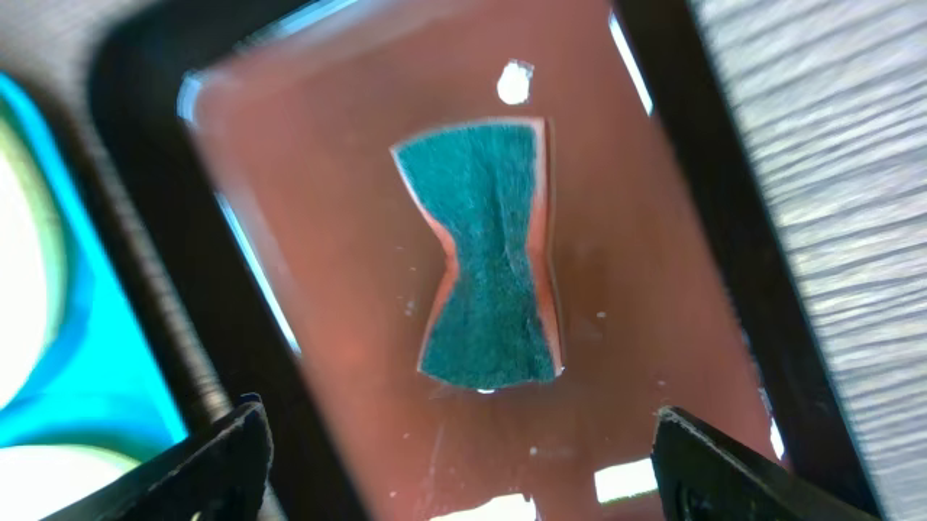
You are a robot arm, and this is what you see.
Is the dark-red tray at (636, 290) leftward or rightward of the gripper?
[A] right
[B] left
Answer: [A] right
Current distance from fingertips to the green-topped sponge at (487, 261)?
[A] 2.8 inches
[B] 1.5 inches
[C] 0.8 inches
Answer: [A] 2.8 inches
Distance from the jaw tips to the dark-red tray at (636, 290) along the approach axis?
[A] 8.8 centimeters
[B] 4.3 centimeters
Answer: [A] 8.8 centimeters
